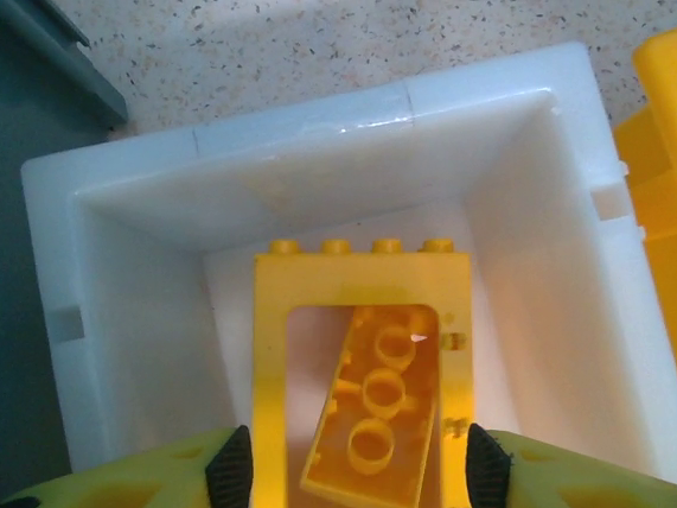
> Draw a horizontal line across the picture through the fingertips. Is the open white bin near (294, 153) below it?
No.
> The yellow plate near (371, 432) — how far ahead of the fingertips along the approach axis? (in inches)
Roughly 1.3 inches ahead of the tips.
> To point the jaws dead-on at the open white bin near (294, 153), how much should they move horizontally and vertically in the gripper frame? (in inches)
The in-plane displacement from the gripper axis to the open white bin near (294, 153) amounts to 0.6 inches to the left and 2.1 inches up.
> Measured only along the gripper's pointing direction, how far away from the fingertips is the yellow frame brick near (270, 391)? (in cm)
Approx. 3.6 centimetres.
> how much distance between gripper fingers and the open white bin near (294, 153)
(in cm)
The open white bin near (294, 153) is 6.3 centimetres away.
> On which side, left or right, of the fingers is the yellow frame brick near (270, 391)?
Left!
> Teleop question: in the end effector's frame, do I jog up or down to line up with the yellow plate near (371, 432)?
In the gripper's own frame, pointing straight at the yellow plate near (371, 432) requires the gripper to move down.
